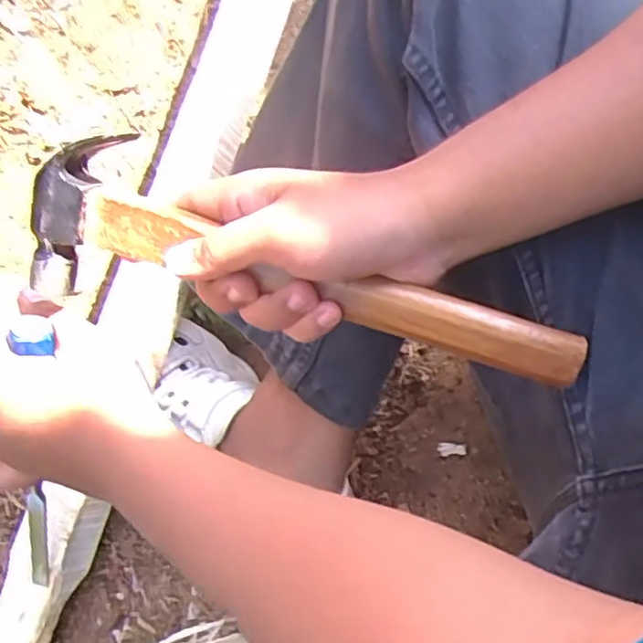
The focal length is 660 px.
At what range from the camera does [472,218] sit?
29.7cm

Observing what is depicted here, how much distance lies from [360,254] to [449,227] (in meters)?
0.043

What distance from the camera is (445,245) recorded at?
0.303 metres

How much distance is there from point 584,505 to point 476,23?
0.245 m

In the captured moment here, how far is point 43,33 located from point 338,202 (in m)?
0.478

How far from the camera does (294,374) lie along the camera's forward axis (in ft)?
1.488

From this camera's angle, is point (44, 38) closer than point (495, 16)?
No

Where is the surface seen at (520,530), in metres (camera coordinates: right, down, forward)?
(0.144, 0.152, 0.476)

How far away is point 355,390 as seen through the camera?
1.486 feet

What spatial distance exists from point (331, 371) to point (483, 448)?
14.6 cm

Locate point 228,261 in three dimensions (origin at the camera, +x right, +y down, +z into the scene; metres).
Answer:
(-0.043, -0.027, 0.301)

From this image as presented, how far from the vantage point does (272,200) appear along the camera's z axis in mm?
305

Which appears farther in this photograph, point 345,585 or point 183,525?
point 183,525

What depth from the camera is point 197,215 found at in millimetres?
334

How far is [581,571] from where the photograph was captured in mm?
281

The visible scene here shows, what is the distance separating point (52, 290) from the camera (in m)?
0.355

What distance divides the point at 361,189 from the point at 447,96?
9.4 centimetres

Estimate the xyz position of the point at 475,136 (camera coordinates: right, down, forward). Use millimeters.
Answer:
(69, -83, 293)

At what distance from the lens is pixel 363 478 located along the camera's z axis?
0.579 meters

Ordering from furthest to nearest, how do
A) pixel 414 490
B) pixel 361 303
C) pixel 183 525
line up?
pixel 414 490, pixel 361 303, pixel 183 525

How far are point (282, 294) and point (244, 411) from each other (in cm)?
19.0

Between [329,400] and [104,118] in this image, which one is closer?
[329,400]

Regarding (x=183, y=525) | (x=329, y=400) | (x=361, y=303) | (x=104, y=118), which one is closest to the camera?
(x=183, y=525)
